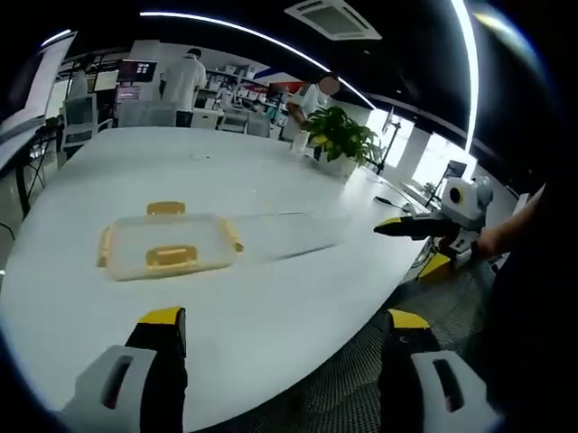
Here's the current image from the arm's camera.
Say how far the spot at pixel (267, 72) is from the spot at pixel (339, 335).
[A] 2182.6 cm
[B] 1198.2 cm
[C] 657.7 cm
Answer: [C] 657.7 cm
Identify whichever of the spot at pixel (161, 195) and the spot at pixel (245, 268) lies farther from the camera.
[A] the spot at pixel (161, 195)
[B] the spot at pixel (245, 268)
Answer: [A] the spot at pixel (161, 195)
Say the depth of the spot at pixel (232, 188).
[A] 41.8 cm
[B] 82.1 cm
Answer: [A] 41.8 cm
